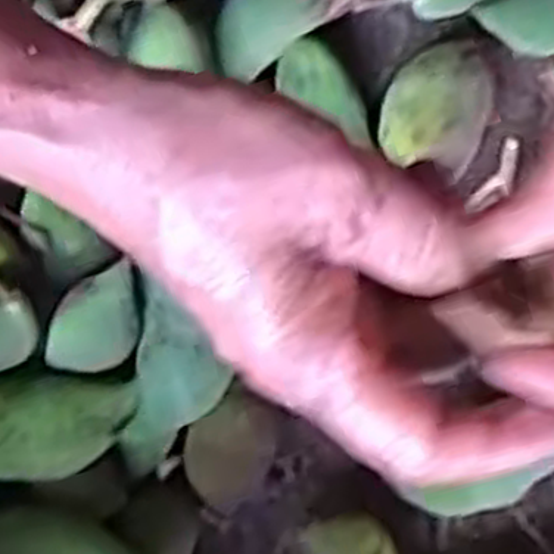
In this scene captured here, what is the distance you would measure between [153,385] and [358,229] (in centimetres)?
15.0

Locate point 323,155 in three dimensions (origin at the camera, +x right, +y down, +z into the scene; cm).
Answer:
(1.1, -2.8, 26.0)

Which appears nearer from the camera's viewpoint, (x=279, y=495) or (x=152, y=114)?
(x=152, y=114)

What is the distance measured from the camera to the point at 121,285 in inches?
15.33

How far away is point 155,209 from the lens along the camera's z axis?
261 millimetres

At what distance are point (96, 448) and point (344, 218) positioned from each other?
0.580 feet

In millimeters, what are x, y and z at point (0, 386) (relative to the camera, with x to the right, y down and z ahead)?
(-99, 39, 396)

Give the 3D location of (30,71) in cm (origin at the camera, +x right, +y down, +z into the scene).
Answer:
(-5.8, -4.9, 26.2)

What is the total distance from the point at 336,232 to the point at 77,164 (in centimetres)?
6.3

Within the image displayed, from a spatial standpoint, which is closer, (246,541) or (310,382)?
(310,382)

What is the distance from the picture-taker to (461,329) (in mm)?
280

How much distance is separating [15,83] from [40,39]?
0.016 metres

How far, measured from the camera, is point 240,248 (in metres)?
0.258

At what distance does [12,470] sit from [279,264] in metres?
0.182

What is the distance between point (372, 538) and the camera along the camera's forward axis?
41.1cm

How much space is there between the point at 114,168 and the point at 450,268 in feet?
0.284

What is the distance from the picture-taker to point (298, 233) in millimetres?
261

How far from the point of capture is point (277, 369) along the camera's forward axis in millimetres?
270

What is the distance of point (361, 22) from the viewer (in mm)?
471

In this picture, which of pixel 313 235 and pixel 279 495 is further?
pixel 279 495

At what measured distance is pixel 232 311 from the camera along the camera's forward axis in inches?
10.42
